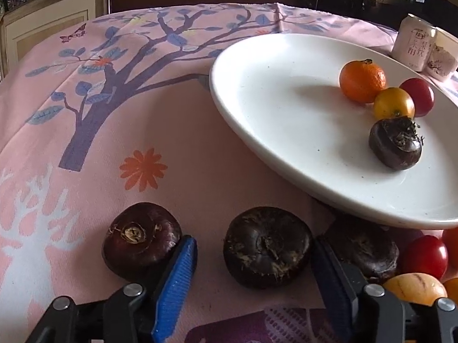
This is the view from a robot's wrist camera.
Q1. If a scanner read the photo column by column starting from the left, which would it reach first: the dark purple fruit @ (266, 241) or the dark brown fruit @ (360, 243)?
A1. the dark purple fruit

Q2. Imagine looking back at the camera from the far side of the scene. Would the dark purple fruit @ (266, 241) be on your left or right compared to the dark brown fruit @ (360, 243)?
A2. right

